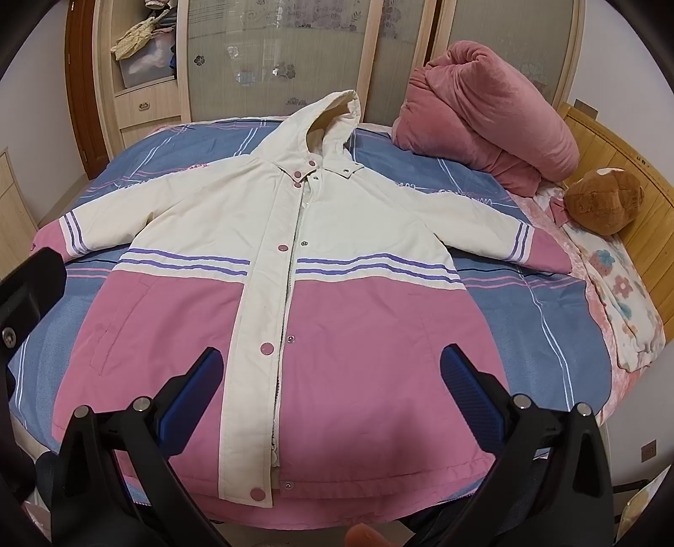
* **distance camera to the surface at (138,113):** 32.3 inches
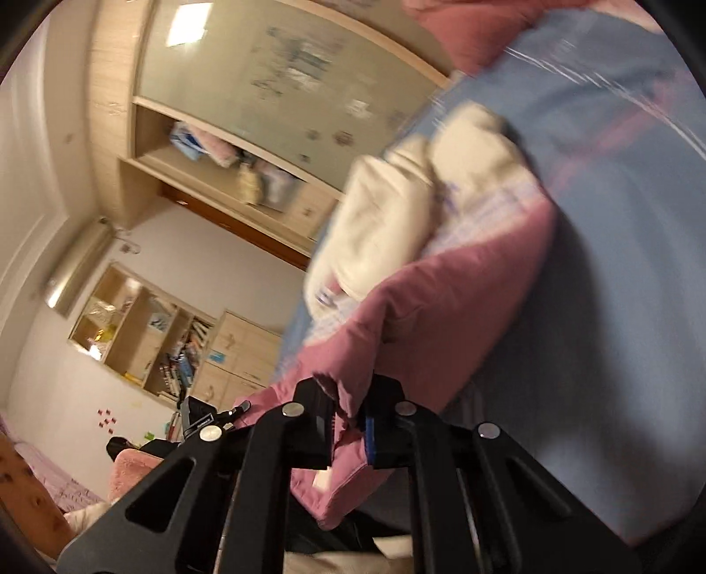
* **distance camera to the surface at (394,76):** 31.8 inches
